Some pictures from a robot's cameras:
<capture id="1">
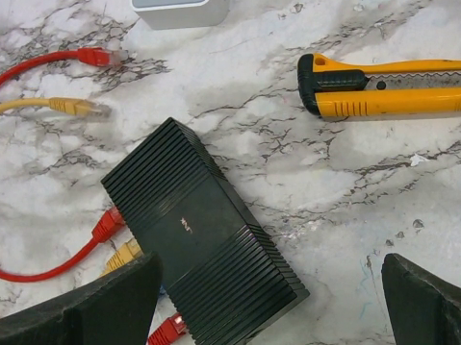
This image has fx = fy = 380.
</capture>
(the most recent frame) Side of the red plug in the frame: left.
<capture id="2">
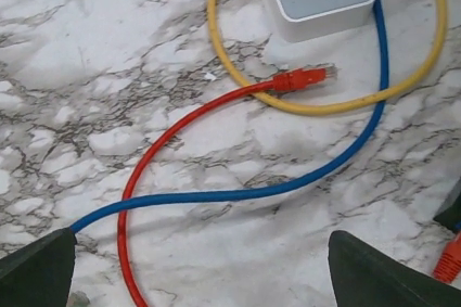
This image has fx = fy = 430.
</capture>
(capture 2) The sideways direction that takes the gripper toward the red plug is right.
